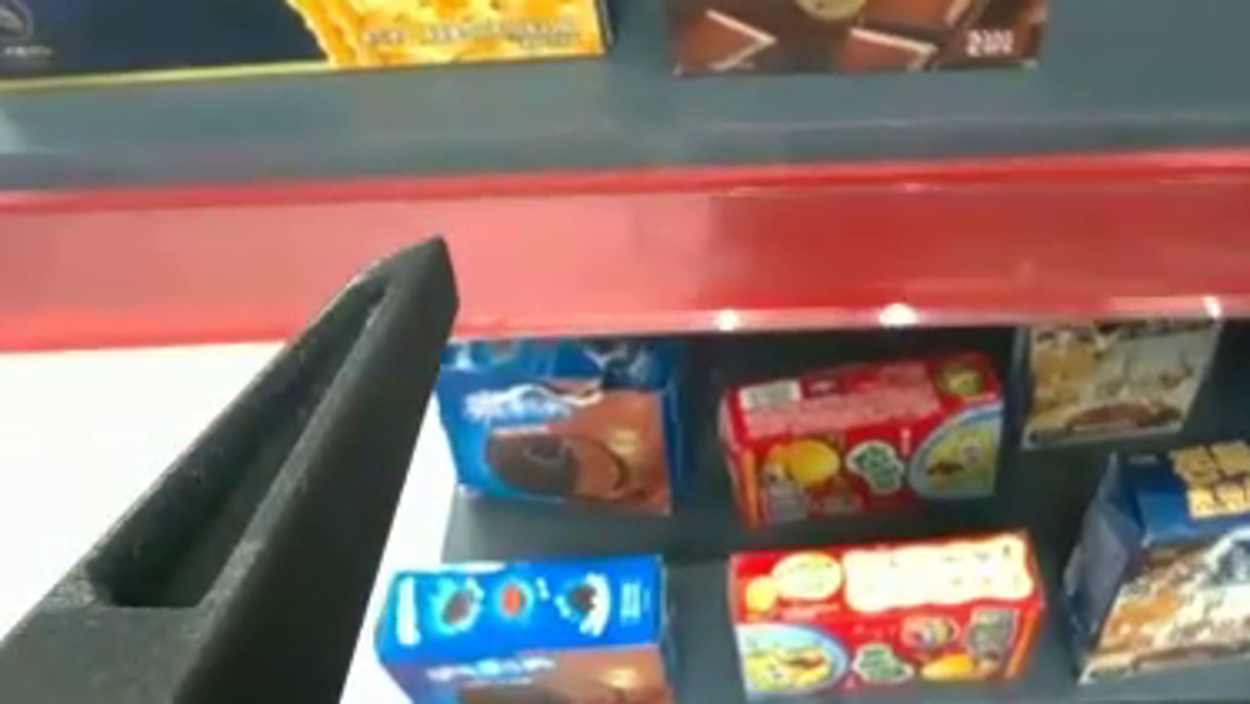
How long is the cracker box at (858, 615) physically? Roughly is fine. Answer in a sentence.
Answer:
It measures roughly 15 centimetres.
